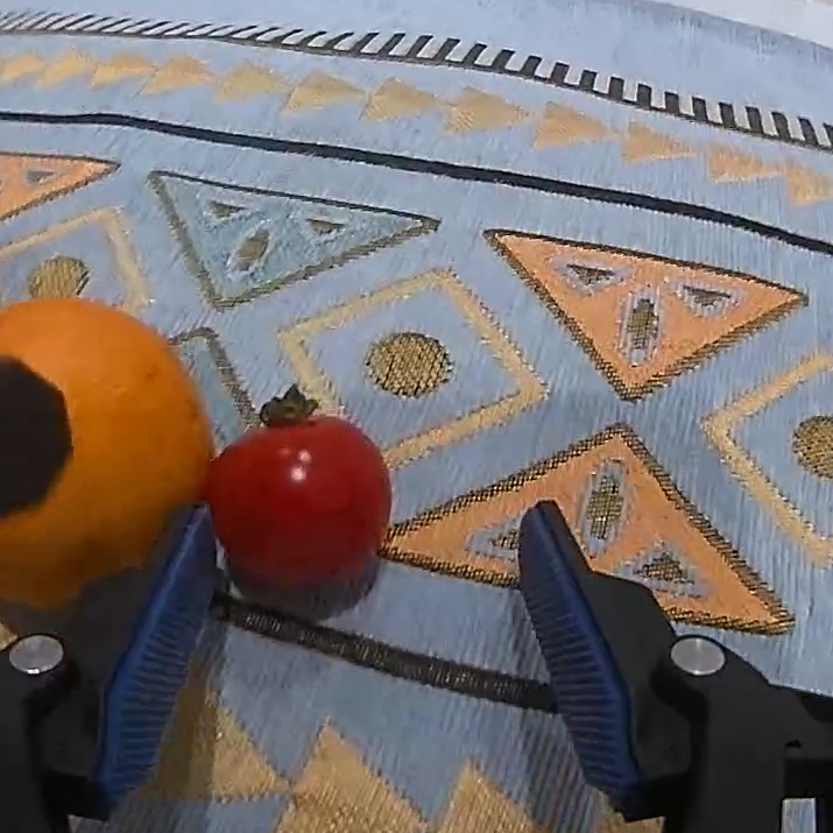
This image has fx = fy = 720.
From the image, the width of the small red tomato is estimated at 1.3 inches.
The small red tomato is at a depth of 4.6 inches.
